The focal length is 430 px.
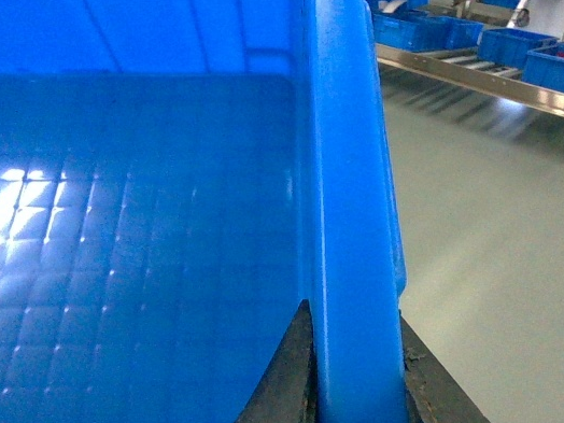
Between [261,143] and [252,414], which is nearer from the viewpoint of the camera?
[252,414]

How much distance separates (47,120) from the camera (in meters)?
0.31

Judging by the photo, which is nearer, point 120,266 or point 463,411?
point 463,411

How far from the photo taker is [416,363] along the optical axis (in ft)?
0.25

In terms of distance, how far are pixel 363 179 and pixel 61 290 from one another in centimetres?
21.7

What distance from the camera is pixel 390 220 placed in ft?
0.30

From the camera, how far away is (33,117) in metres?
0.31

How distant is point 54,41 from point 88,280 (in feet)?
0.53

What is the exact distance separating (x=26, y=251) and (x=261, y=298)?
0.467 ft

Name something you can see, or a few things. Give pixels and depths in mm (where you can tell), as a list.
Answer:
- box (137, 213): 270 mm
- steel shelf (540, 94)

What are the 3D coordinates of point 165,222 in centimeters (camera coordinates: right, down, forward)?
(-7.0, 0.7, 26.6)

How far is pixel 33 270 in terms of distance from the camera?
0.840 ft

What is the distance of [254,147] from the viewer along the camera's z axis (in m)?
0.28

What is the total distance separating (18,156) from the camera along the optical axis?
0.30 meters

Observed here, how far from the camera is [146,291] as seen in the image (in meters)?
0.25

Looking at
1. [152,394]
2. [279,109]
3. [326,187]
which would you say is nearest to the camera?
[326,187]

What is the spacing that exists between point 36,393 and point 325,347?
0.21 meters

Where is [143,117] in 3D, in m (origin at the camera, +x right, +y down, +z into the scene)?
(-0.094, -0.064, 0.303)
